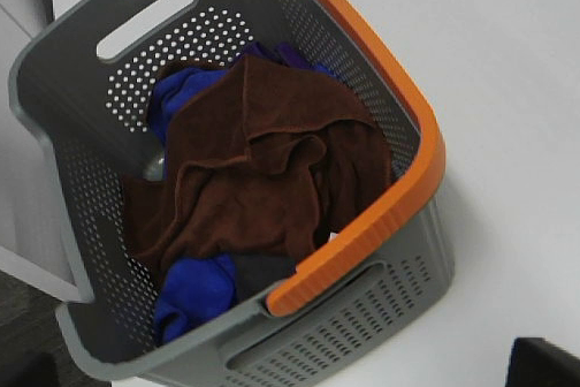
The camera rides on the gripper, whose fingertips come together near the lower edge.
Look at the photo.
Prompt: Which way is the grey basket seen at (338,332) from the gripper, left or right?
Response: right

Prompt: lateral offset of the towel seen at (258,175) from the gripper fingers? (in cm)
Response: left 1.2

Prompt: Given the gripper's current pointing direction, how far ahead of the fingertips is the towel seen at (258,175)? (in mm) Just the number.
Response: 390

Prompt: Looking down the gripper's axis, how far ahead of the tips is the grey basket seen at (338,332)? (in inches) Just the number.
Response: 9.8

